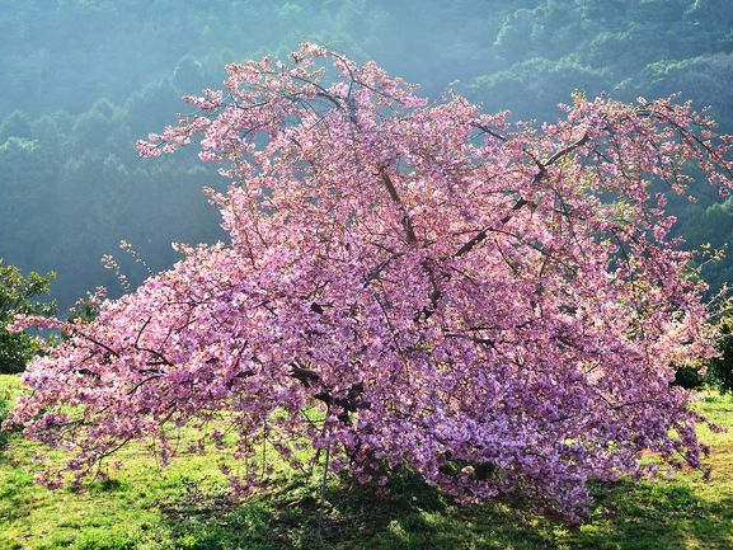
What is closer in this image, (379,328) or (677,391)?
(379,328)

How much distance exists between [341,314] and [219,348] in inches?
55.9

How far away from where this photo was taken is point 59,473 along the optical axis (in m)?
9.44

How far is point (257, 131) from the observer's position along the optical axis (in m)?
11.0

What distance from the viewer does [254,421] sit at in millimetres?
9040

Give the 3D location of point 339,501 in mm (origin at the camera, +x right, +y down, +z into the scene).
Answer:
(-404, 3431, 11082)

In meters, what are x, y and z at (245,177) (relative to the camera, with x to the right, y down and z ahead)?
(-1.92, -1.55, 11.64)

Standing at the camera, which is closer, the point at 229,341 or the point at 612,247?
the point at 229,341

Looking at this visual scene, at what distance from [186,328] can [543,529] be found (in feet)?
18.4

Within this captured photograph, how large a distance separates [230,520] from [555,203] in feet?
21.3

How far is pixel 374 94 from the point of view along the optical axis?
10.7 m

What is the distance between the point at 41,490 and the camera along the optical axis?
1243cm

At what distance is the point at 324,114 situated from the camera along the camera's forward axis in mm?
10500

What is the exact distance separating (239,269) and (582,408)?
4.87 metres

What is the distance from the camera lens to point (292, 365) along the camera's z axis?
9.01 m

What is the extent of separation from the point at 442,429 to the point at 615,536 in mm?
3573

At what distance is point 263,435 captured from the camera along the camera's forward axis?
31.5 feet

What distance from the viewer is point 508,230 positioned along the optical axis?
33.7 feet

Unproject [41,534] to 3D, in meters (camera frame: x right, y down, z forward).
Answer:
(-4.59, 3.66, 10.41)

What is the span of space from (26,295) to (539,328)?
1366cm

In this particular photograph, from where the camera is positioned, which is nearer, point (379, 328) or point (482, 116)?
point (379, 328)
